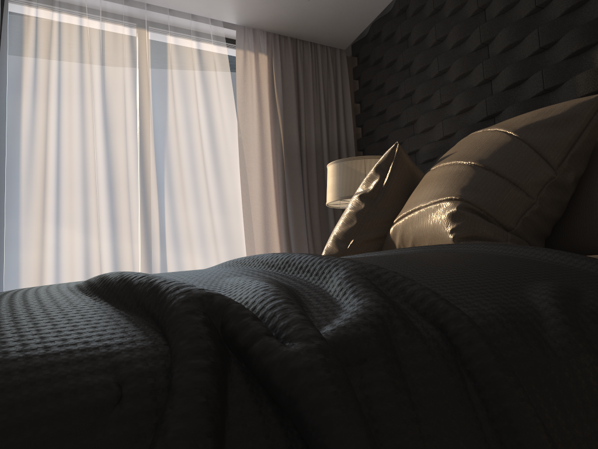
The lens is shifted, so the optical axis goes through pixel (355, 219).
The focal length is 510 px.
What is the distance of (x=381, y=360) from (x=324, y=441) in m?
0.07

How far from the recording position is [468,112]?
290cm

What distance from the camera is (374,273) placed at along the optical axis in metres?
0.40

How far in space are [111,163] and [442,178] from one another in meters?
2.61

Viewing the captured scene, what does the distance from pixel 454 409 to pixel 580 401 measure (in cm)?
9

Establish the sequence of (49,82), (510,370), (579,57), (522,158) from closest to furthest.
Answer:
(510,370) < (522,158) < (579,57) < (49,82)

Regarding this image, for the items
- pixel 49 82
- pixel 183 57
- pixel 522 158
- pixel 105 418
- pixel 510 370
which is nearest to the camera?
pixel 105 418

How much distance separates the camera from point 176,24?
360 centimetres

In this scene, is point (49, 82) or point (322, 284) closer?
point (322, 284)

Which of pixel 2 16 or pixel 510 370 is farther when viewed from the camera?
pixel 2 16

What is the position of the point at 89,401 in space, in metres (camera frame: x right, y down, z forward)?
(-0.12, 0.08, 0.23)

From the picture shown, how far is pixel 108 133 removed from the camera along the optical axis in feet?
10.7

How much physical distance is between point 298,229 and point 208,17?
1658 mm

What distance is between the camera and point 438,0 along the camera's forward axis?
3.10 m

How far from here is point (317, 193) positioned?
399 cm

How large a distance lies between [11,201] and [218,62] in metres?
1.64

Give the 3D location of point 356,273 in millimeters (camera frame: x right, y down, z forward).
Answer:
(1, 42, 395)

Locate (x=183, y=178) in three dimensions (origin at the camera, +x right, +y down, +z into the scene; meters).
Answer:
(-1.17, -0.28, 3.51)

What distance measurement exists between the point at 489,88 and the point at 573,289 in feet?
8.16

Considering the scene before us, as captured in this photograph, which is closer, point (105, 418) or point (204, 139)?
point (105, 418)

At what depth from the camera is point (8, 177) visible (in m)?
2.94

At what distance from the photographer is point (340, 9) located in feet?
12.1

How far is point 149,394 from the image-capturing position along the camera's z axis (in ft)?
0.80
